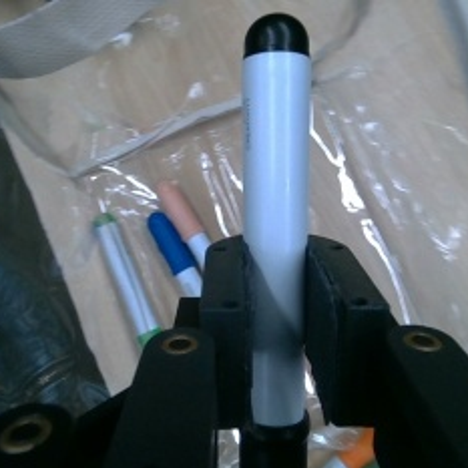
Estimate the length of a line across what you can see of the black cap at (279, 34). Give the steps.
Actual size ≈ 1.3 cm
Edges: (245, 36), (305, 34)
Size in pixels = √((305 - 245)² + (36 - 34)²) = 60 px
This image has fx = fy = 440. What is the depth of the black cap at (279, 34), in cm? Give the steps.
Distance from the camera = focal length × actual size / size in pixels = 440 × 1.3 / 60 = 9.5 cm
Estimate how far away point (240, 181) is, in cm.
32.5
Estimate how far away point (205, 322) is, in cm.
7.6
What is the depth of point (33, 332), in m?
0.339
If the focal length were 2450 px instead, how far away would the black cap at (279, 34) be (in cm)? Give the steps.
Distance from the camera = focal length × actual size / size in pixels = 2450 × 1.3 / 60 = 53.1 cm
